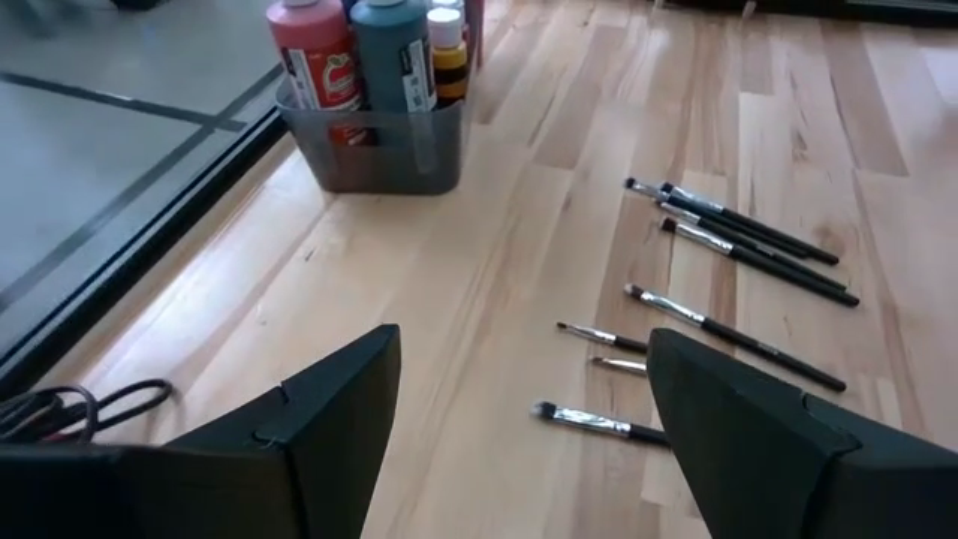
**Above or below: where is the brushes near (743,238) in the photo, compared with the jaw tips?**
above

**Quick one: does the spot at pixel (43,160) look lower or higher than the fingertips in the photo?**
higher

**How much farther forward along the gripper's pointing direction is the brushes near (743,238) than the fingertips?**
249 millimeters

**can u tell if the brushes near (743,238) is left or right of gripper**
right

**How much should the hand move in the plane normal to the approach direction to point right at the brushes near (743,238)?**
right 183 millimeters; down 42 millimeters

